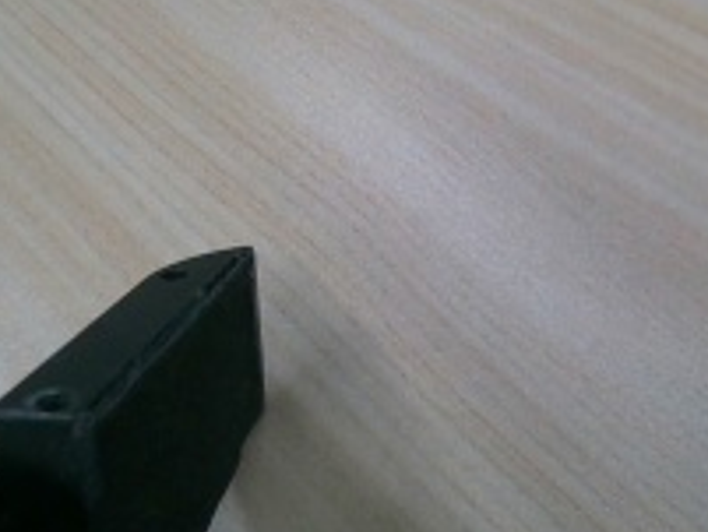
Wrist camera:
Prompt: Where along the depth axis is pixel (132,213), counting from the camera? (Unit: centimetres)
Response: 12.6 centimetres

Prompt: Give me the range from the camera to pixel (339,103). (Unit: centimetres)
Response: 12.9 centimetres

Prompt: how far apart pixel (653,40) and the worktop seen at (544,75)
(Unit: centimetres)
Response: 2.1 centimetres

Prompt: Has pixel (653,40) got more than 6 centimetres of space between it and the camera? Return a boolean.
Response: true

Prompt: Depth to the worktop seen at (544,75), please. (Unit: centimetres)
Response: 12.5 centimetres

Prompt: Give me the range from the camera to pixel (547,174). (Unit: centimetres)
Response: 11.6 centimetres

